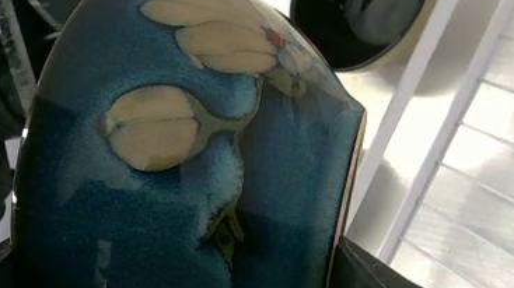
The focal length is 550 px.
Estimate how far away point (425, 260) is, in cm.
37.3
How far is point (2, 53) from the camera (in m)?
0.253
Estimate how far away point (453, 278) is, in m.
0.357
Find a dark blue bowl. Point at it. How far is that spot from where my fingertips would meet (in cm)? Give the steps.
Where the fingertips would meet: pixel (180, 244), depth ≈ 14.9 cm
Dark blue bowl: pixel (186, 161), depth ≈ 11.6 cm
Ahead = object depth - fingertip depth = 11.6 - 14.9 = -3.3 cm
Right of the fingertips ≈ 0.3 cm
Down from the fingertips ≈ -2.2 cm
Straight-line distance = √(ahead² + right² + down²) = √((-3.3)² + 0.3² + (-2.2)²) = 4.0 cm
